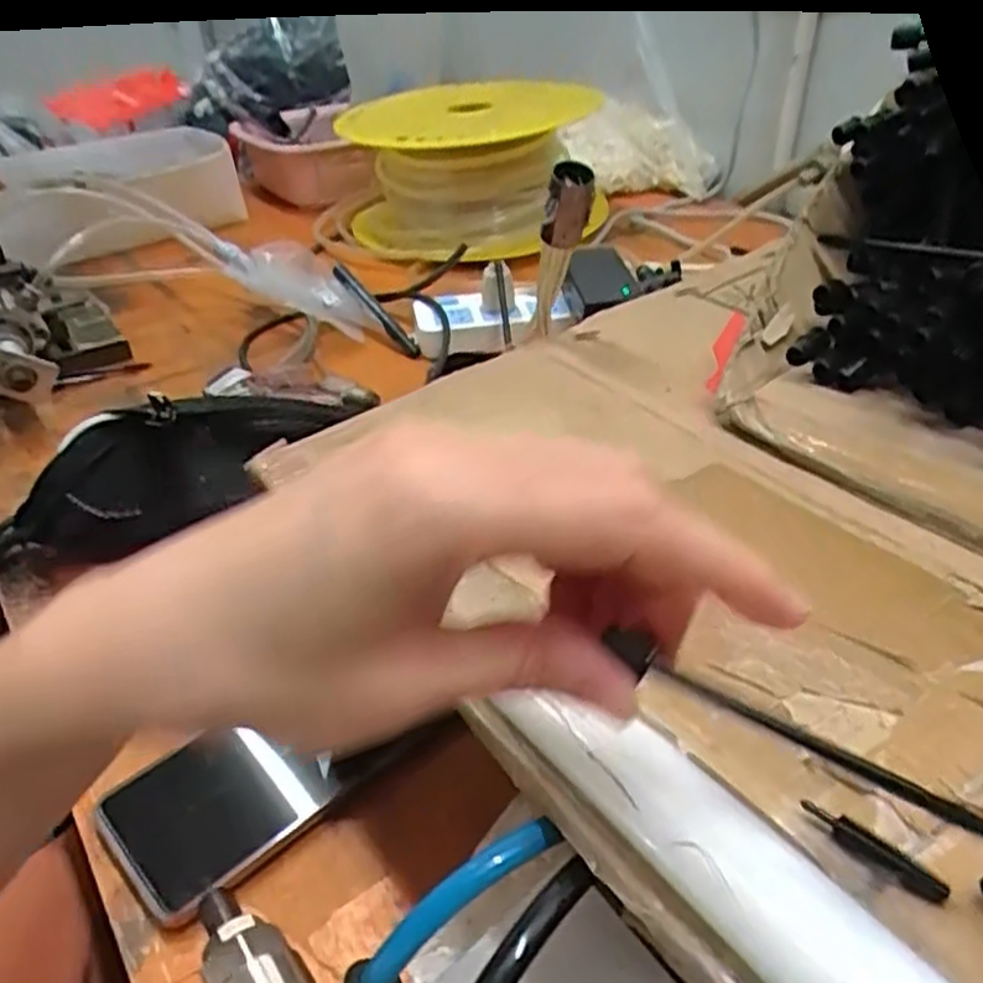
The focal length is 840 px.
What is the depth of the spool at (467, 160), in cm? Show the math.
Edge pixels: (340, 114), (591, 114)
Physical size ~ 27.9 cm
Apparent size = 591 - 340 = 251 px
Depth = focal length * physical size / apparent size = 840 * 27.9 / 251 = 93.4 cm
